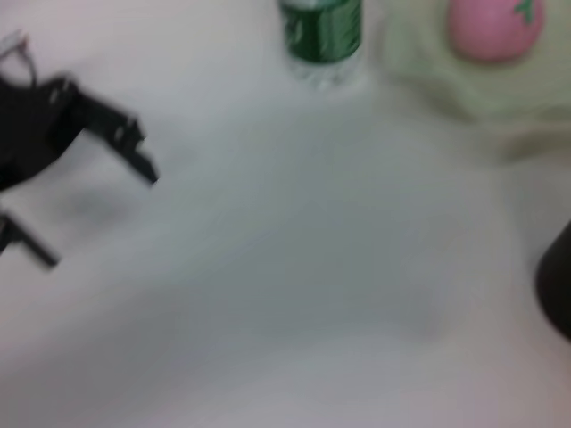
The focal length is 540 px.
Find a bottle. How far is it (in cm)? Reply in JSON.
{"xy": [324, 28], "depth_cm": 36.2}
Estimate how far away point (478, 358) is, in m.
0.314
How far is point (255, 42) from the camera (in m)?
0.450
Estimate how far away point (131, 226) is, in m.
0.377
